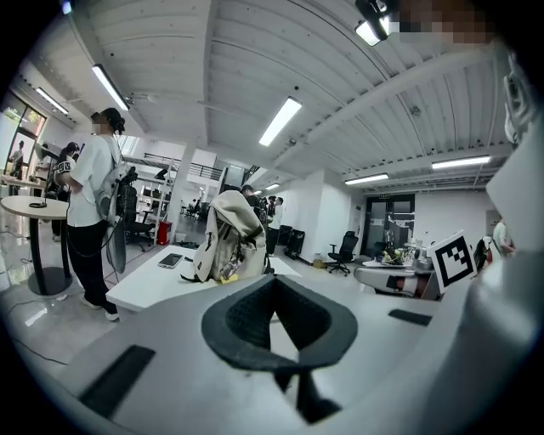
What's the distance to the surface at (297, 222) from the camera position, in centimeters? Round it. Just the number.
405
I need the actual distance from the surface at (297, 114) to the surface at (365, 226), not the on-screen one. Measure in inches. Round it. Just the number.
178
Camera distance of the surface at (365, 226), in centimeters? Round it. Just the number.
427
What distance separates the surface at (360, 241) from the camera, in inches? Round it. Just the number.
167
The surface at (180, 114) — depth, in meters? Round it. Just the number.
1.92
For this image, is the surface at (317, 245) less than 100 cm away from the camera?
No
